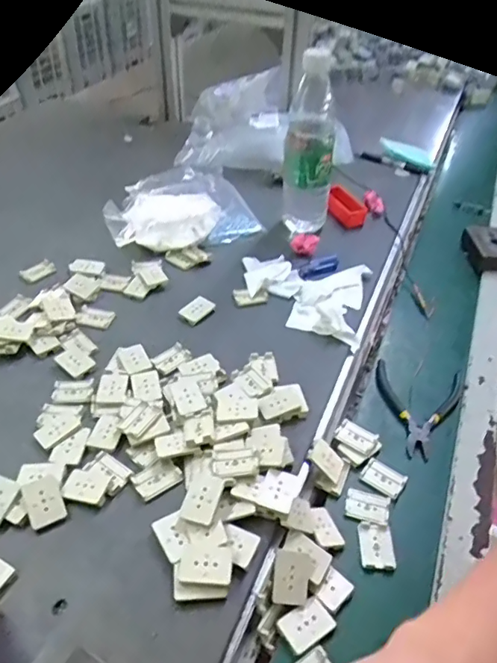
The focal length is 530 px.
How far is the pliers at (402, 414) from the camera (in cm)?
56.2
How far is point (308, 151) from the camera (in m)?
0.67
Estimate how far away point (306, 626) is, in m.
0.40
